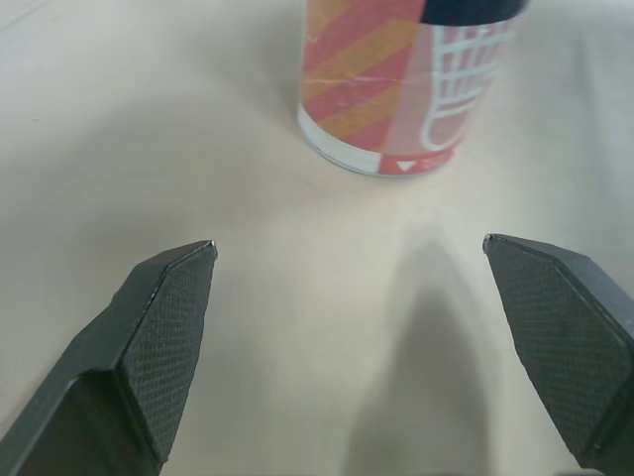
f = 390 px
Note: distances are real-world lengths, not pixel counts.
The point at (343, 288) to the point at (404, 51), how far? Reply in plain English.
Answer: roughly 64 millimeters
Give me the range from the camera to the point at (490, 72). Reply in plain English.
Answer: It's roughly 113 millimeters from the lens.
Distance from the point at (347, 150) to the point at (490, 72)? Reply in plain English.
Answer: approx 50 millimeters
Check which of the point at (347, 150) and the point at (311, 343) is farther from the camera. Reply in plain English.
Answer: The point at (347, 150) is further.
How far into the scene is the point at (335, 330), counting from the camera? Reply in plain English.
Answer: About 101 millimeters.
Next, the distance between the point at (335, 330) and the point at (292, 314). Reply in plain English.
Answer: 12 millimeters or so.
